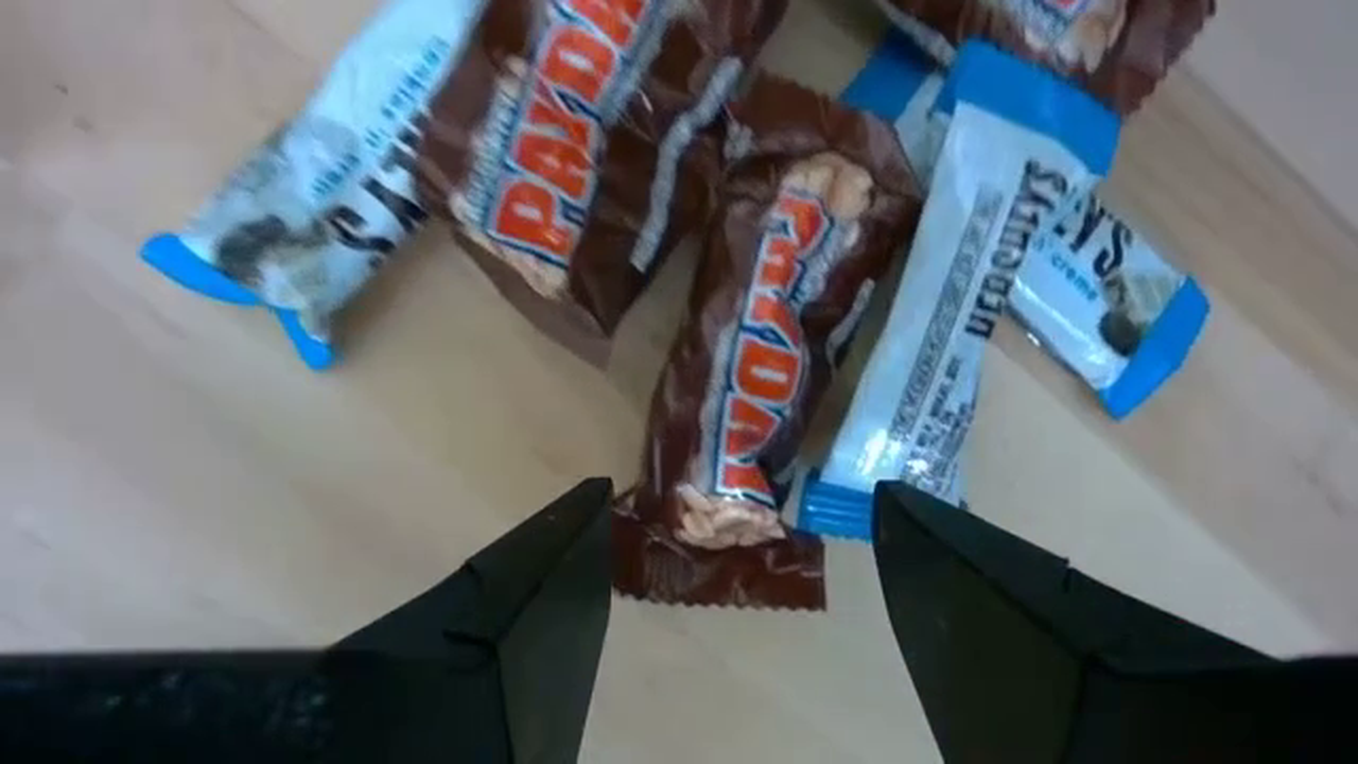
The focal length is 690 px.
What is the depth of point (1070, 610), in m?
0.07
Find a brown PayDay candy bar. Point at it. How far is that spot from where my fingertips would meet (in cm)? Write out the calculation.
Where the fingertips would meet: pixel (748, 508), depth ≈ 11.0 cm
Brown PayDay candy bar: pixel (813, 221), depth ≈ 12.0 cm
Forward = object depth - fingertip depth = 12.0 - 11.0 = 1.0 cm
Right of the fingertips ≈ 1.2 cm
Down from the fingertips ≈ -4.8 cm
Total distance = √(forward² + right² + down²) = √(1.0² + 1.2² + (-4.8)²) = 5.0 cm
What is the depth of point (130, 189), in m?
0.12
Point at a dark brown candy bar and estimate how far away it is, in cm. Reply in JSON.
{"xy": [1110, 41], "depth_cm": 11.8}
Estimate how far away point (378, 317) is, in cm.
12.9
